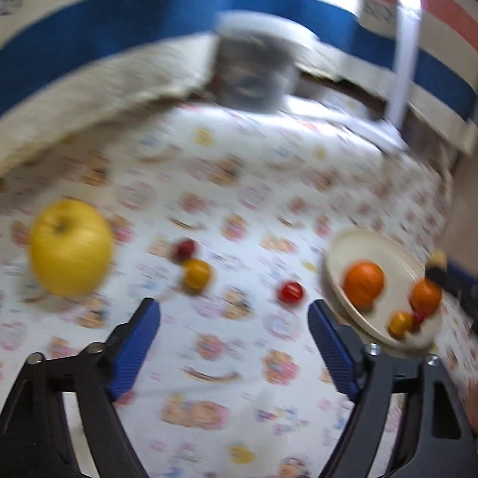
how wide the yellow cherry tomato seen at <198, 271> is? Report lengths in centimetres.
2.6 centimetres.
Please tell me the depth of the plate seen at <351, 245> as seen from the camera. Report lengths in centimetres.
29.7 centimetres.
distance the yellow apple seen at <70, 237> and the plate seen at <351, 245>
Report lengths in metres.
0.329 metres.
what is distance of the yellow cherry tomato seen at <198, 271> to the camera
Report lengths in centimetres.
20.5 centimetres.
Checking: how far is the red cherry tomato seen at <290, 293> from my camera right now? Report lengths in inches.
8.4 inches.
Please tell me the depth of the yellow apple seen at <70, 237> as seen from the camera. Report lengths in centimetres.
14.7 centimetres.
